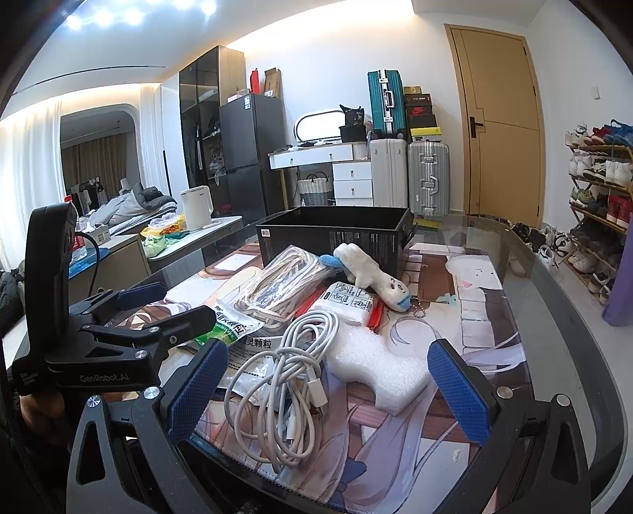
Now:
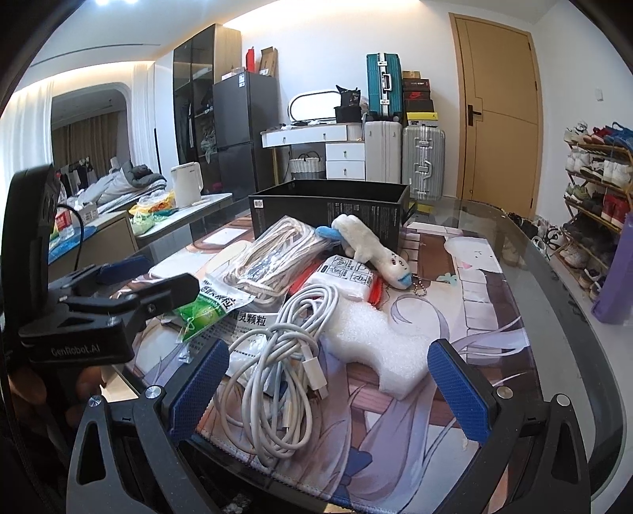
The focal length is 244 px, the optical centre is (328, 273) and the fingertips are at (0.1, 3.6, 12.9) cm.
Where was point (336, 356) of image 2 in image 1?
[337, 376]
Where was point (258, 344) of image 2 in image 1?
[265, 366]
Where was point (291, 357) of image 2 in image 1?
[297, 378]
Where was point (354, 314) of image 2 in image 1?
[353, 338]
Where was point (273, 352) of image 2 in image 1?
[282, 374]
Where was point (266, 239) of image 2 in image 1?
[273, 268]
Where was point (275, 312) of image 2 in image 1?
[281, 335]
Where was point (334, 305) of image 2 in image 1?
[335, 331]
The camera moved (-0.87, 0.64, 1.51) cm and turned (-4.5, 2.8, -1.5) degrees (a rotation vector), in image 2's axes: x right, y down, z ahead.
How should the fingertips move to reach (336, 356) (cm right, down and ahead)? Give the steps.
In image 1: (337, 376)
Lens distortion: small
With the camera's turn undone = (337, 376) rotated by (4.5, -2.8, 1.5) degrees = (323, 354)
Parallax in x = 323 − 336 = -13 px
Pixels from centre = 323 − 328 = -5 px
Depth = (focal length × move right − pixels from centre × move ahead) ÷ parallax = (244 × (-0.87) − (-5) × 1.51) ÷ (-13) = (-212.28 − (-7.55)) ÷ (-13) = -204.73 ÷ (-13) = 15.7 cm
Right of the camera ≈ 0.6 cm
Down from the camera ≈ 5.5 cm
Offset = (right, down, depth) − fingertips = (0.6, 5.5, 15.7) − (0.1, 3.6, 12.9) = (0.5, 1.9, 2.8) cm
Between the fingers? no
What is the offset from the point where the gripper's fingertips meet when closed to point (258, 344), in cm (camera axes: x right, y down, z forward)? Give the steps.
In image 1: (265, 366)
Lens distortion: small
With the camera's turn undone = (265, 366) rotated by (4.5, -2.8, 1.5) degrees = (252, 344)
Parallax in x = 252 − 258 = -6 px, too small to triangulate
Depth ≈ 15.9 cm
Right of the camera ≈ -4.9 cm
Down from the camera ≈ 4.9 cm
Offset = (right, down, depth) − fingertips = (-4.9, 4.9, 15.9) − (0.1, 3.6, 12.9) = (-5.0, 1.3, 3.0) cm
Between the fingers? no
